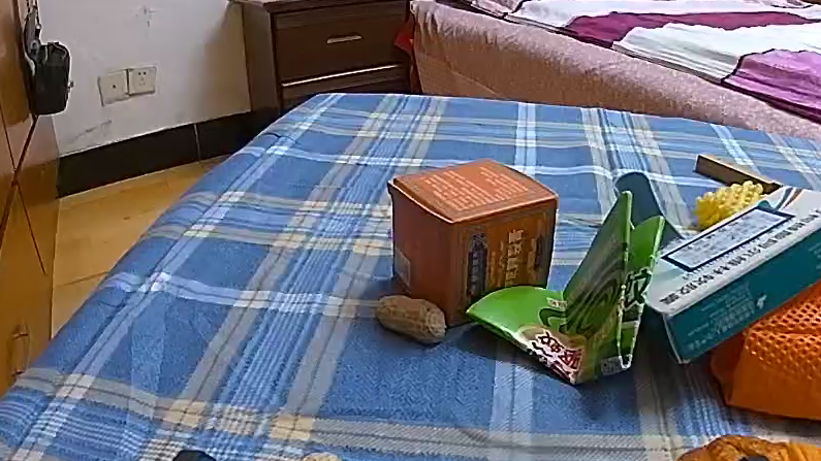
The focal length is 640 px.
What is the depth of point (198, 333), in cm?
22.5
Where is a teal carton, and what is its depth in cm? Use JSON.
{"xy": [755, 269], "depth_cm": 19.5}
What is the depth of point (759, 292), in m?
0.196
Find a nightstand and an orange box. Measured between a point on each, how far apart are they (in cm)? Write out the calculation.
Nightstand: at (332, 42), depth ≈ 160.7 cm
Orange box: at (471, 238), depth ≈ 22.1 cm
Difference in the image plane ≈ 74.2 cm
Depth difference = 160.7 − 22.1 = 138.6 cm
Straight-line distance = √(difference in the image plane² + depth difference²) = √(74.2² + 138.6²) = 157.2 cm
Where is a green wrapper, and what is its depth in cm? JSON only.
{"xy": [590, 310], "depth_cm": 22.3}
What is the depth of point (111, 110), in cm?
164.3
